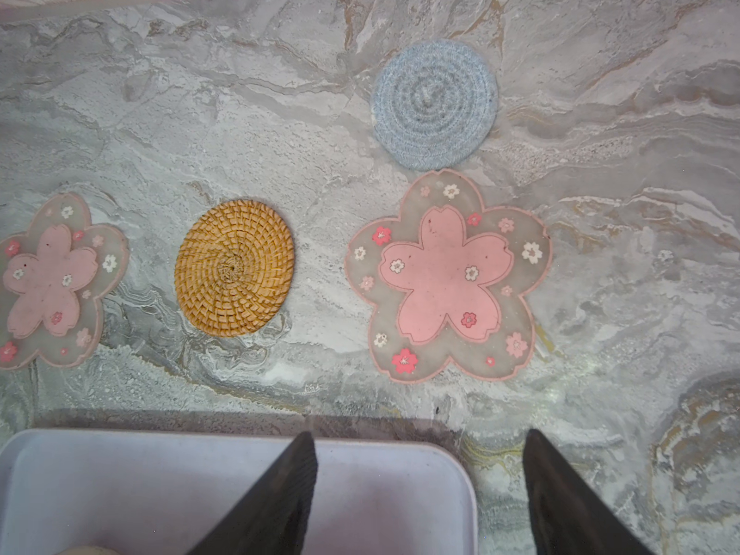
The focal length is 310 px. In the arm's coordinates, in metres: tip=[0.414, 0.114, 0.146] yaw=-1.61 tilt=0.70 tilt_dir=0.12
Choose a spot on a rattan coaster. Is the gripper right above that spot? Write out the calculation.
Rattan coaster: pixel (234, 268)
Going straight down, the gripper lands at: (441, 393)
Gap right in the image ≈ -0.171 m
Gap up in the image ≈ 0.087 m
Image right, in the arm's axes = (cos(yaw), sin(yaw)) = (cos(-1.61), sin(-1.61)) = (-0.039, -0.999)
Image up, in the arm's axes = (-sin(yaw), cos(yaw)) = (0.999, -0.039)
Move = gap right × image right + gap up × image up = -0.171 × (-0.039, -0.999) + 0.087 × (0.999, -0.039) = (0.094, 0.167) m
New position = tip + move = (0.414, 0.114) + (0.094, 0.167) = (0.508, 0.281) m
Distance to move = √(0.094² + 0.167²) = 0.192 m
Lined up (within 0.02 m)? 0.192 ≥ 0.02, so no
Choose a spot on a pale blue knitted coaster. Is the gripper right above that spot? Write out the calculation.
Pale blue knitted coaster: pixel (434, 97)
Going straight down, the gripper lands at: (441, 393)
Gap right in the image ≈ -0.002 m
Gap up in the image ≈ 0.219 m
Image right, in the arm's axes = (cos(yaw), sin(yaw)) = (cos(-1.61), sin(-1.61)) = (-0.039, -0.999)
Image up, in the arm's axes = (-sin(yaw), cos(yaw)) = (0.999, -0.039)
Move = gap right × image right + gap up × image up = -0.002 × (-0.039, -0.999) + 0.219 × (0.999, -0.039) = (0.219, -0.007) m
New position = tip + move = (0.414, 0.114) + (0.219, -0.007) = (0.633, 0.107) m
Distance to move = √(0.219² + (-0.007)²) = 0.219 m
Lined up (within 0.02 m)? 0.219 ≥ 0.02, so no
